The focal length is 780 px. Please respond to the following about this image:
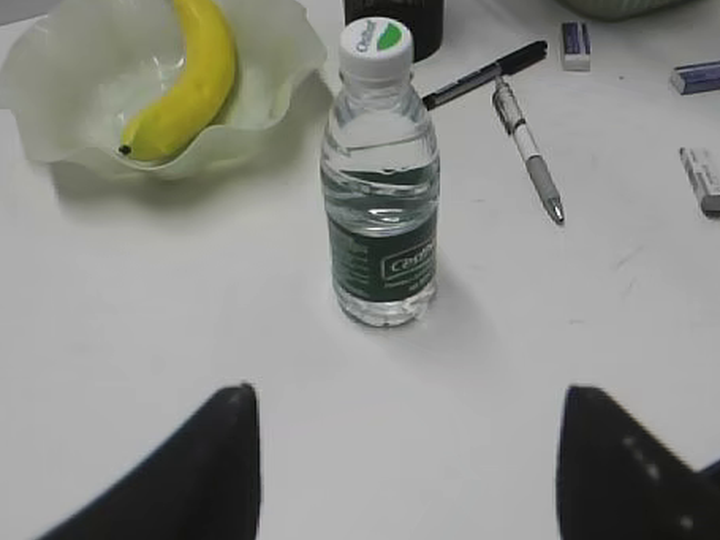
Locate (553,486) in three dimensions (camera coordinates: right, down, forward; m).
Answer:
(0.091, 0.102, 0.370)

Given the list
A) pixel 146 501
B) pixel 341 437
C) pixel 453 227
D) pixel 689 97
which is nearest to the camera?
pixel 146 501

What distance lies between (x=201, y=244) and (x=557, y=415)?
0.233 metres

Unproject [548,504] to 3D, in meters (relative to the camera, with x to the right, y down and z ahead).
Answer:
(0.087, 0.108, 0.365)

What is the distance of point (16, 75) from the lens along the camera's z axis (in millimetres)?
526

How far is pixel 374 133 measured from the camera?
1.111 feet

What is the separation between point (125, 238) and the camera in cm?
48.9

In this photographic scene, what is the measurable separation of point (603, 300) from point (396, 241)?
0.141m

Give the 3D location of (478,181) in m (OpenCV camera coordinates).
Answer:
(0.078, -0.058, 0.508)

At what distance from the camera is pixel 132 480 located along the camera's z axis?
0.300 feet

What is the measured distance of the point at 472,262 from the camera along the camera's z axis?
1.515 feet

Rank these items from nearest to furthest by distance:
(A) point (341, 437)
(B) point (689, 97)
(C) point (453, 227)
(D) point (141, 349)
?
(A) point (341, 437) < (D) point (141, 349) < (C) point (453, 227) < (B) point (689, 97)

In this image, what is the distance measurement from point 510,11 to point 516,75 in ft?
0.292

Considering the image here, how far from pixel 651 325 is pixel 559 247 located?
71mm

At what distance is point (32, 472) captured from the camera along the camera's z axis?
15.34 inches

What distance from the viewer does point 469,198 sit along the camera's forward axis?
497mm

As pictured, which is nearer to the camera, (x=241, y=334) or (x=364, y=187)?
(x=364, y=187)

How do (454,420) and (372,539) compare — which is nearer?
(372,539)

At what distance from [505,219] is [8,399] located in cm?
29.7

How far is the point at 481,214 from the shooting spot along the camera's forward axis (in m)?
0.487

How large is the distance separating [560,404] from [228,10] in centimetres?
38.5

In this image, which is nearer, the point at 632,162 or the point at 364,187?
the point at 364,187

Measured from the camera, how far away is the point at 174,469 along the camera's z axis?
0.093m
